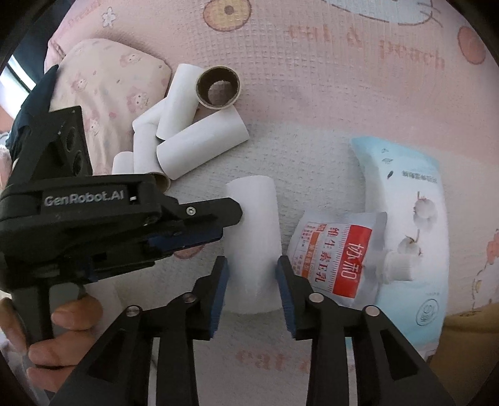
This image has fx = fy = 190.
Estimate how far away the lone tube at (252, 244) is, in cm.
13.2
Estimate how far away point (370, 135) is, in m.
0.17
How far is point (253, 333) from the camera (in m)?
0.14
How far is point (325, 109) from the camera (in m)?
0.19
